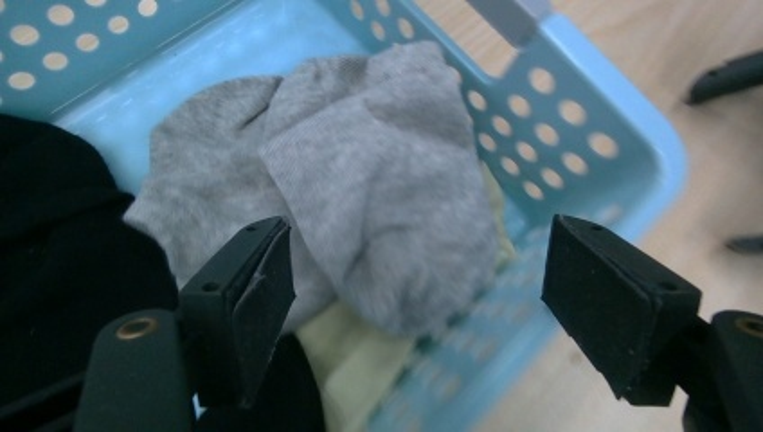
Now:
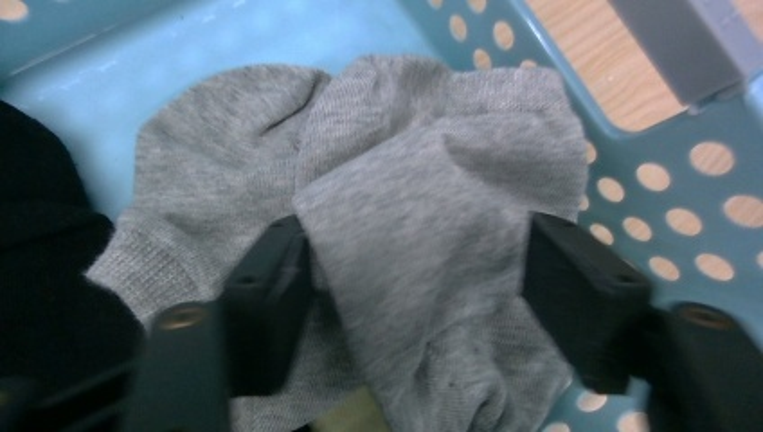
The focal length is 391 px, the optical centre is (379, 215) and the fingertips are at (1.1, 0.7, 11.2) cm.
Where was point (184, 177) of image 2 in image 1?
[185, 159]
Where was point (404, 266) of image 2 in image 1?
[338, 183]
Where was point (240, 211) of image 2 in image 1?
[228, 178]
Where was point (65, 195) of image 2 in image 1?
[102, 182]
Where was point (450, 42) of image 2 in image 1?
[375, 41]
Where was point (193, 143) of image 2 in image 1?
[190, 138]
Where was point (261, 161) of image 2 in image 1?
[241, 143]
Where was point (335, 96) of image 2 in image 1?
[288, 87]
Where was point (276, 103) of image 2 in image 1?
[249, 104]
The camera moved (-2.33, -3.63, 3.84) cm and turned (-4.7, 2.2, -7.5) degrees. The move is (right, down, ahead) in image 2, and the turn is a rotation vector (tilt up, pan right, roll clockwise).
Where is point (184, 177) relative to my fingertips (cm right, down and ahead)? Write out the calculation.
Same point in image 1: (185, 159)
Lens distortion: small
Without the rotation = (185, 159) rotated by (4.7, -2.2, 7.5) degrees = (174, 97)
Parallax in y = 97 - 177 = -80 px
Pixels from centre = 97 - 215 = -118 px
Depth = (focal length · move down - pixels from centre · move ahead) / parallax = (391 · (-3.63) - (-118) · 3.84) / (-80) = (-1419.33 - (-453.12)) / (-80) = -966.21 / (-80) = 12.1 cm
Right of the camera = (x - centre x) · depth / focal length = (184 - 379) · 12.1 / 391 = -6.0 cm
Down from the camera = (y - centre y) · depth / focal length = (177 - 215) · 12.1 / 391 = -1.2 cm
From the fingertips = (right, down, depth) - fingertips = (-6.0, -1.2, 12.1) - (1.1, 0.7, 11.2) = (-7.1, -1.9, 0.9) cm
Would closing now pinch that exact spot? no
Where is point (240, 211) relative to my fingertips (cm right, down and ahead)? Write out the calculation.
Same point in image 1: (228, 178)
Lens distortion: small
Without the rotation = (228, 178) rotated by (4.7, -2.2, 7.5) degrees = (217, 123)
Parallax in y = 123 - 211 = -88 px
Pixels from centre = 123 - 215 = -92 px
Depth = (focal length · move down - pixels from centre · move ahead) / parallax = (391 · (-3.63) - (-92) · 3.84) / (-88) = (-1419.33 - (-353.28)) / (-88) = -1066.05 / (-88) = 12.1 cm
Right of the camera = (x - centre x) · depth / focal length = (240 - 379) · 12.1 / 391 = -4.3 cm
Down from the camera = (y - centre y) · depth / focal length = (211 - 215) · 12.1 / 391 = -0.1 cm
From the fingertips = (right, down, depth) - fingertips = (-4.3, -0.1, 12.1) - (1.1, 0.7, 11.2) = (-5.4, -0.8, 0.9) cm
Would closing now pinch that exact spot? no
